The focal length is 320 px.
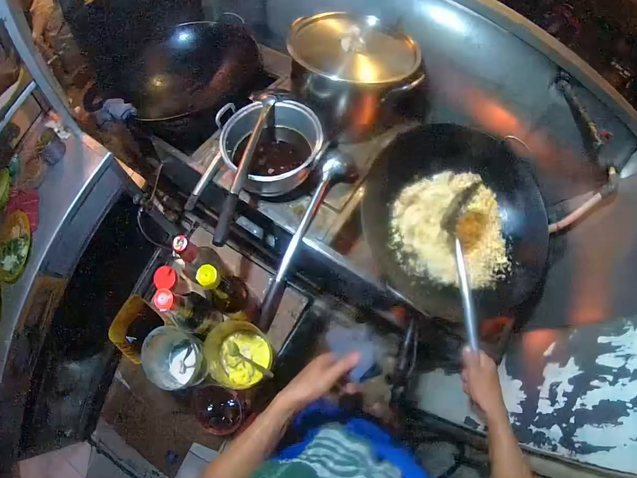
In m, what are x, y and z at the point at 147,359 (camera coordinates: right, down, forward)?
(-0.339, 0.215, 0.519)

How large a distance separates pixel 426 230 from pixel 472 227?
11.5 cm

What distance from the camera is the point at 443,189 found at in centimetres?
74.9

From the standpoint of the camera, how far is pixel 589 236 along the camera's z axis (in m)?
0.62

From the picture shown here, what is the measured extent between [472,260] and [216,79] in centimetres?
85.9

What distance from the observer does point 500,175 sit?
2.385ft

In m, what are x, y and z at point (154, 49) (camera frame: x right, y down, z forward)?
(-0.557, -0.598, 0.798)

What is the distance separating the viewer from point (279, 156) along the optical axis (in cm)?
73.9

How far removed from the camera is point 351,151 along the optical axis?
2.537 ft

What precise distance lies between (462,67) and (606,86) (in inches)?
15.58

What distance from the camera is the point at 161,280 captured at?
0.59 metres

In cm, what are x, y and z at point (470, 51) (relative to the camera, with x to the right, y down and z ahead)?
(36.2, -50.1, 65.9)

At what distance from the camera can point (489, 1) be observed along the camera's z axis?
56.2 cm

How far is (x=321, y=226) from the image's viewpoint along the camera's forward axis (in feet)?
2.37

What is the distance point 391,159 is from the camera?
0.77 metres

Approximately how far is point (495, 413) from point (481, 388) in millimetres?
49
